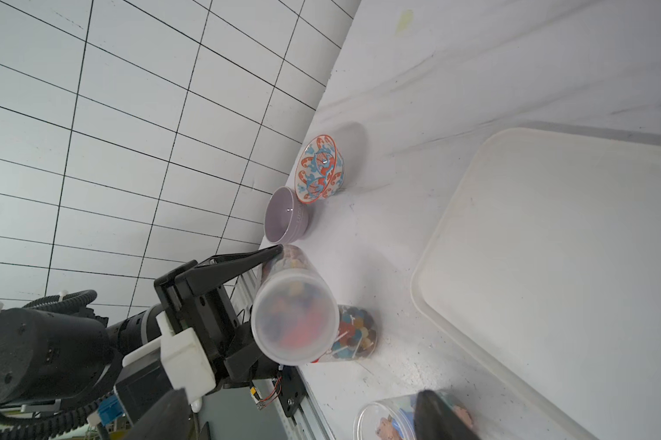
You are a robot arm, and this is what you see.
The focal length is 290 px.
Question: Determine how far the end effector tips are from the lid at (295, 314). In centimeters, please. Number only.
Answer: 8.4

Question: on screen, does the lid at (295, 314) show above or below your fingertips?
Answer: above

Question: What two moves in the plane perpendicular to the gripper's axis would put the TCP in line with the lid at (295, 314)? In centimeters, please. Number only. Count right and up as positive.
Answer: -0.4, -3.0

